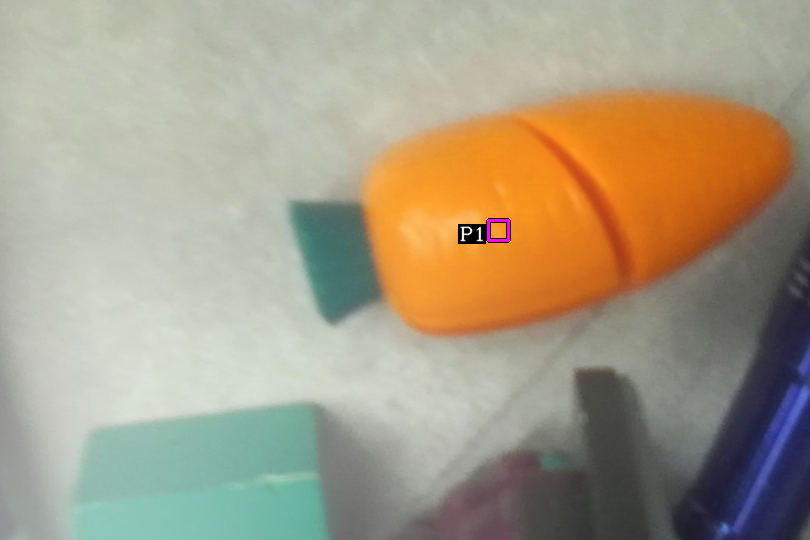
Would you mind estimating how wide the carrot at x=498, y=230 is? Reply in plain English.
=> The real width of the carrot at x=498, y=230 is roughly 0.031 metres.
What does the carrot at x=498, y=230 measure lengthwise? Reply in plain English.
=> Judging from the image, the carrot at x=498, y=230 is about 0.077 metres long.
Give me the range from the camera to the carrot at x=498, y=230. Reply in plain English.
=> Looking through the camera, the carrot at x=498, y=230 is about 0.176 metres away.
